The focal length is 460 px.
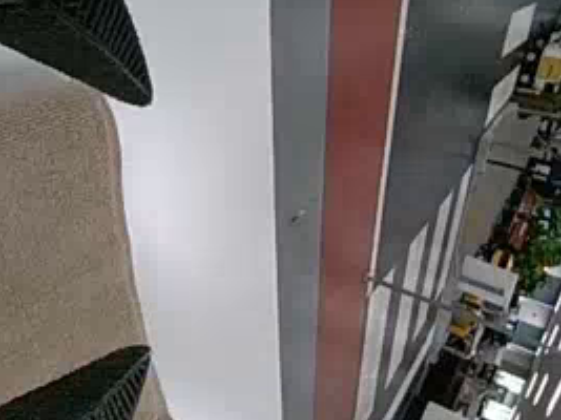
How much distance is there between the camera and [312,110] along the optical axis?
218.3cm

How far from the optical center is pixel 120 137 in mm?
354

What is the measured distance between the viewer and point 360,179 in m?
2.953

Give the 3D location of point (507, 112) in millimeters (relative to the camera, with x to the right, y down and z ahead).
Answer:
(3871, -1677, 7409)

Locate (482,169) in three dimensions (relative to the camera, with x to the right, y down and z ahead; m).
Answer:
(2.957, -0.606, 6.395)

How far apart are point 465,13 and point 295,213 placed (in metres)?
2.834

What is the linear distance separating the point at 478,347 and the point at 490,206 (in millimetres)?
3026

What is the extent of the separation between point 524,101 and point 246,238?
8.543 metres

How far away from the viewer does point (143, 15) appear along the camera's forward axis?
33.7 cm

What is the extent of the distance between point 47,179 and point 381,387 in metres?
5.750

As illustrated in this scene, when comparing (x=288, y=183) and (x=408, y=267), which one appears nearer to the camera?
(x=288, y=183)

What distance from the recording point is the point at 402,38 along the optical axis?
2.854 metres

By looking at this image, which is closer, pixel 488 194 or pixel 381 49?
pixel 381 49

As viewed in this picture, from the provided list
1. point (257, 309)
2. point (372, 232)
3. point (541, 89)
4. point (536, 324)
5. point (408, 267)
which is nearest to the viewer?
point (257, 309)

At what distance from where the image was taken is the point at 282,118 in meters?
1.983

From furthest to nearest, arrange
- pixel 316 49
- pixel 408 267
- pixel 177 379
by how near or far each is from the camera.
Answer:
pixel 408 267
pixel 316 49
pixel 177 379

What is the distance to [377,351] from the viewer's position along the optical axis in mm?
4705

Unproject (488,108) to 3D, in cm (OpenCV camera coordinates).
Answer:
(293.6, -144.6, 616.4)

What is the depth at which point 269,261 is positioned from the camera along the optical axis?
0.576 meters

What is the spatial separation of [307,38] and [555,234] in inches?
475.57

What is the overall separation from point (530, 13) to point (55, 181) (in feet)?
27.315

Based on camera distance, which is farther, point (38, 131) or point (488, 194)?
point (488, 194)

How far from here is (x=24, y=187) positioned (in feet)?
0.983
